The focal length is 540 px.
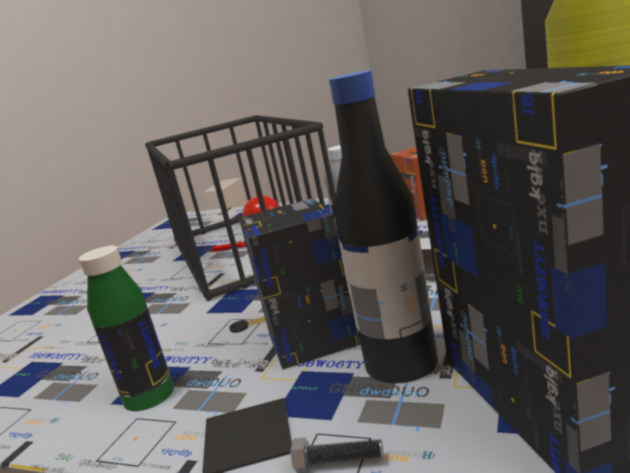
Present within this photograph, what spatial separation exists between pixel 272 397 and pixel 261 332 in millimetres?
117

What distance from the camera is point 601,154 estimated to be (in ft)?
0.774

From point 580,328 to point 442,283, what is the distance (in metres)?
0.143

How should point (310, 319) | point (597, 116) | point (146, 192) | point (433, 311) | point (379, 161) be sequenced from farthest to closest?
point (146, 192)
point (433, 311)
point (310, 319)
point (379, 161)
point (597, 116)

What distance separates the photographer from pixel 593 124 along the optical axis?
231 mm

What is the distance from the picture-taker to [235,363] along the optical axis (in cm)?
50.1

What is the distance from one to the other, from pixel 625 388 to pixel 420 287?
0.156 metres

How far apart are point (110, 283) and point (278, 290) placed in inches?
5.24

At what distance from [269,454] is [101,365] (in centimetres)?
25.8

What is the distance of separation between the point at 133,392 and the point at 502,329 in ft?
0.989

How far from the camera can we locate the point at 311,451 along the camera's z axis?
34.9 centimetres

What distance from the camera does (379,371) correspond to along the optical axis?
0.425 meters

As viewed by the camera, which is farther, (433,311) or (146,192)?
(146,192)

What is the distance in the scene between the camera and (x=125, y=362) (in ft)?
1.455

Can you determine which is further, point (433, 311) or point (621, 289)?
point (433, 311)

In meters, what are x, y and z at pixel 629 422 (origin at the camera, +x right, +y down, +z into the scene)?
(0.164, 0.097, 0.284)

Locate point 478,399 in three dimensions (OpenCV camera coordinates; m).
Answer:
(0.115, 0.115, 0.385)

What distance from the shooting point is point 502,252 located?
0.301 m

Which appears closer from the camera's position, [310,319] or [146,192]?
[310,319]

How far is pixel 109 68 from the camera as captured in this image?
8.737 feet

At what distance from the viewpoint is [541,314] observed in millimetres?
279

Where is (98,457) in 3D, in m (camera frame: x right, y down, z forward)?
(-0.163, 0.167, 0.411)

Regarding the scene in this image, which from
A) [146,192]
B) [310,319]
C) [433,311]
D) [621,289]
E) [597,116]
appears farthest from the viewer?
[146,192]
